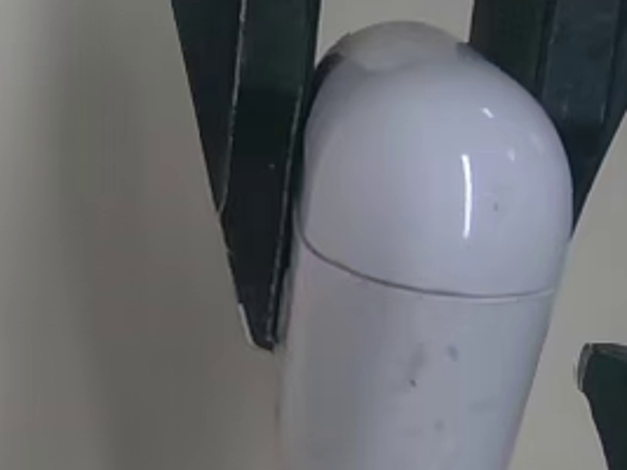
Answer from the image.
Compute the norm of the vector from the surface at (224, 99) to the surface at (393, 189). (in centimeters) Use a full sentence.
The vector from the surface at (224, 99) to the surface at (393, 189) has a length of 2.4 cm.

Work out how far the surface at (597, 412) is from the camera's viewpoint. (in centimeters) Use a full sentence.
Measured from the camera, the surface at (597, 412) is 9.8 cm away.

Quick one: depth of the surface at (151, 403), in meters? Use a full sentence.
From where the picture was taken, the surface at (151, 403) is about 0.177 m away.

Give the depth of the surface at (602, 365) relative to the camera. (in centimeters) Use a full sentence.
The surface at (602, 365) is at a depth of 9.7 cm.

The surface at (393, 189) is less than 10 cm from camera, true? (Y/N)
Y

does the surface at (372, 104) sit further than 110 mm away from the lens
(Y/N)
N

